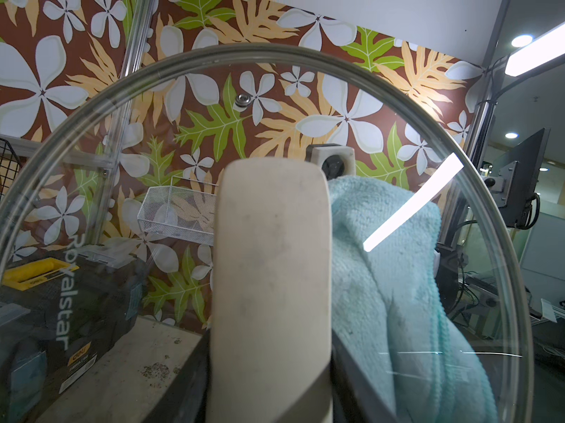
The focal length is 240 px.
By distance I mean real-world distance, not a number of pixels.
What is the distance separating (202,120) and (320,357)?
26.40 inches

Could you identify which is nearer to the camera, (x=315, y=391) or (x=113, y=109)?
(x=315, y=391)

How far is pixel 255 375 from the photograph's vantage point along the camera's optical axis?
7.2 centimetres

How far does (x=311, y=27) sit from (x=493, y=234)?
73.4 cm

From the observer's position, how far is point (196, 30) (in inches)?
25.88

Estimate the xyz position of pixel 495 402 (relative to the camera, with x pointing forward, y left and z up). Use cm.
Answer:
(12.4, -10.6, -8.9)

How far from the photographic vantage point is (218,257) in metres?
0.074

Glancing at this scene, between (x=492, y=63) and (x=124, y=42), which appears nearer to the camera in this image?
(x=124, y=42)

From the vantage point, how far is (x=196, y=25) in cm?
65.6

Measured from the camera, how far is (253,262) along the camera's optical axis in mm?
74

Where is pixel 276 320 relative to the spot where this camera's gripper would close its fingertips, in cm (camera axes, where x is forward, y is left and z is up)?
(-2.2, -0.2, 1.7)

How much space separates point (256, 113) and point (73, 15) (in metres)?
0.437

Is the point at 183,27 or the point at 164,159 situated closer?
the point at 164,159

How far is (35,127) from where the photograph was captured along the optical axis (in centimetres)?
47.7

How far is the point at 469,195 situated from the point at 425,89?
0.712 metres

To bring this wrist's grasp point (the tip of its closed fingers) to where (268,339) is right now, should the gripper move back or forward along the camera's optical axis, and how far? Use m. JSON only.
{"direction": "back", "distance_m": 0.023}

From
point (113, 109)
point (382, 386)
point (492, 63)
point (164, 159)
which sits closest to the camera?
point (382, 386)

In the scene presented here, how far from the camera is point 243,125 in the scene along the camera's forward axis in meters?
0.653

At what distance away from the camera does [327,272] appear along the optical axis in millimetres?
79

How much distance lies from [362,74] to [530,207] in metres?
0.620

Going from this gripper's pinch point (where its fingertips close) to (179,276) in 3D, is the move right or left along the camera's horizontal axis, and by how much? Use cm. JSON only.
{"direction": "left", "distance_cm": 24.8}

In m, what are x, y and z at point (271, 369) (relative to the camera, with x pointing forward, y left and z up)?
(0.072, 0.004, -0.045)

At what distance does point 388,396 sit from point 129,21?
90.6cm

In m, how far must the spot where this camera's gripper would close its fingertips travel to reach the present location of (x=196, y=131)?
0.647

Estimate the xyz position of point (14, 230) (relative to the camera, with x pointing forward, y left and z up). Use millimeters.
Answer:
(128, 152, -10)

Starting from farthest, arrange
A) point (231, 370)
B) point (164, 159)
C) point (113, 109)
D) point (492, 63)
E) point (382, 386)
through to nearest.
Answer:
point (492, 63), point (164, 159), point (113, 109), point (382, 386), point (231, 370)

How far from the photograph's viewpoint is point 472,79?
0.709 meters
